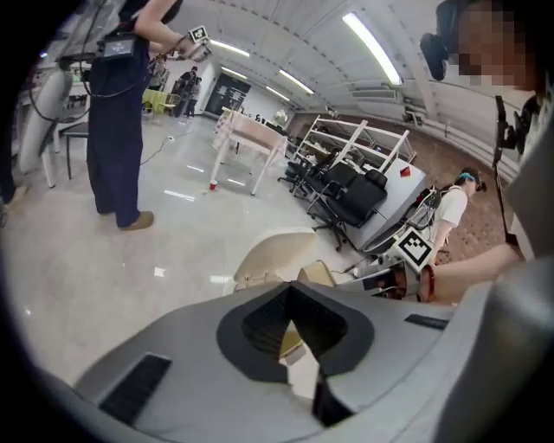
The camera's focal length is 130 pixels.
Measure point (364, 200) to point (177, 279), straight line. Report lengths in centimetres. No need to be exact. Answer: approximately 202cm
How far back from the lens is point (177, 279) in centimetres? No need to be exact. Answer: approximately 50cm
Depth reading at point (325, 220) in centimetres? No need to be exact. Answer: approximately 179cm
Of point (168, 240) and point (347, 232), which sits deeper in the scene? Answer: point (347, 232)
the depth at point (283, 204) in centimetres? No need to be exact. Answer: approximately 174cm
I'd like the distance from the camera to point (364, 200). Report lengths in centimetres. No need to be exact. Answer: approximately 160cm
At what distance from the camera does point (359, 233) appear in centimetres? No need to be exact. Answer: approximately 180cm
